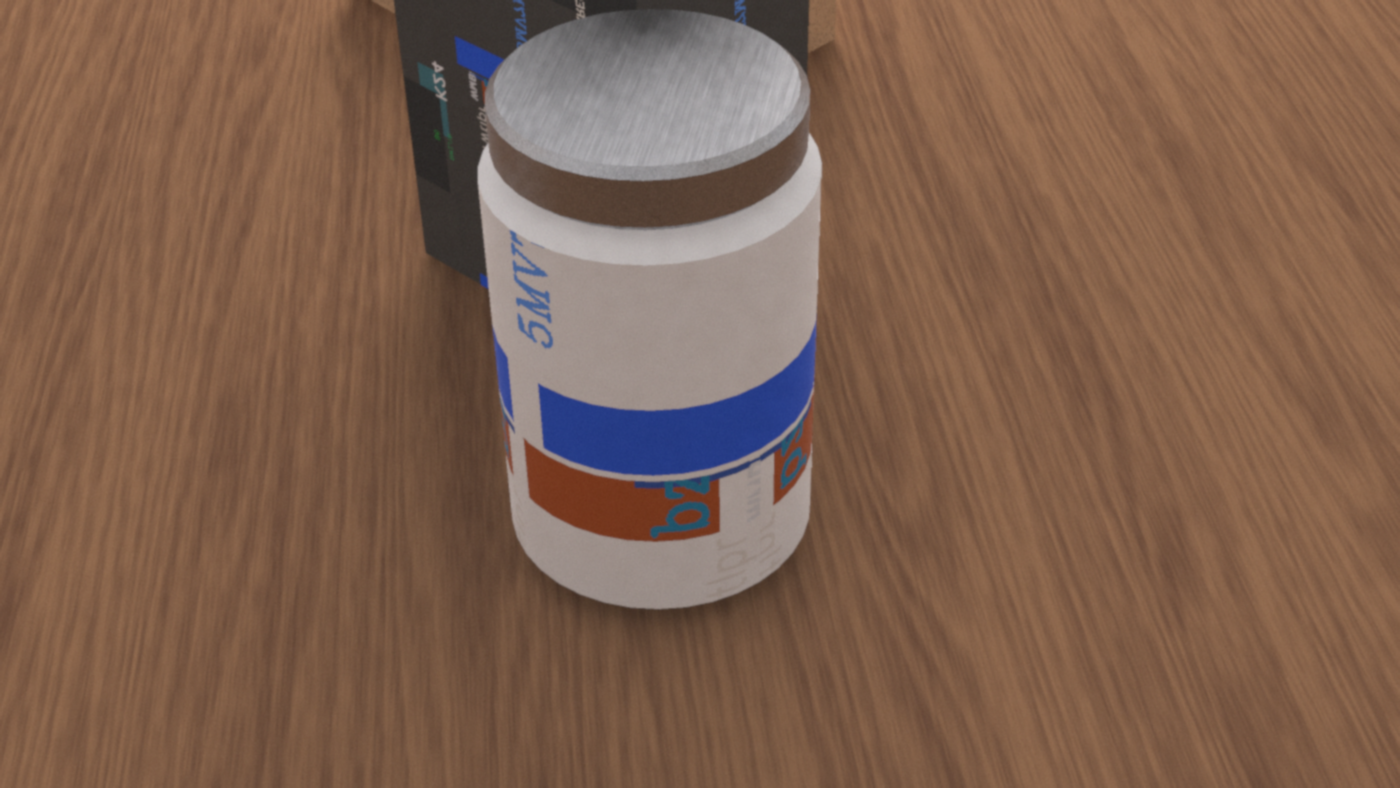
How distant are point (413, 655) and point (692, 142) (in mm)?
142

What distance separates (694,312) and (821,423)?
12.0 centimetres

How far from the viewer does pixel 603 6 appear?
0.45 meters

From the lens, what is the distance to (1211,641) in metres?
0.44

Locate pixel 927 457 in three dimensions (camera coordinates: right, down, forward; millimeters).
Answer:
(58, 16, 487)

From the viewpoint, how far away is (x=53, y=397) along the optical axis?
51.0 cm

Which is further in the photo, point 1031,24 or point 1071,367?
point 1031,24

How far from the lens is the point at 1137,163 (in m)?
0.59

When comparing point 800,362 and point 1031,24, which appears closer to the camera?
point 800,362

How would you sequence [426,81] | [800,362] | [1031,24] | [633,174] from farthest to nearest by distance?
[1031,24], [426,81], [800,362], [633,174]

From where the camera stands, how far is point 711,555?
16.94 inches

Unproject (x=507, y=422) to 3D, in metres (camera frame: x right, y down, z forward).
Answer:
(-0.044, 0.007, 0.432)

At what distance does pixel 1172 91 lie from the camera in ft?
2.05

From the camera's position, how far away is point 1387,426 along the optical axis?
494mm

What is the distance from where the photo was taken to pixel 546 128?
37.8 centimetres

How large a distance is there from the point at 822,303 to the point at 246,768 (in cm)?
21.3

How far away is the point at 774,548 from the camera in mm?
443

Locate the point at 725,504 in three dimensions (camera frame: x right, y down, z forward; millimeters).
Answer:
(6, 25, 422)

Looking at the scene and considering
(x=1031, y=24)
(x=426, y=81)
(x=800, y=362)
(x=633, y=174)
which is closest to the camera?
(x=633, y=174)

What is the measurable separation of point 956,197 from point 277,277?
20.5 cm

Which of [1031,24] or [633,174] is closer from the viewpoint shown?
[633,174]

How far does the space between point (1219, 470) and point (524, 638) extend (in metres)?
0.18

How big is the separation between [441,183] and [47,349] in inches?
4.65
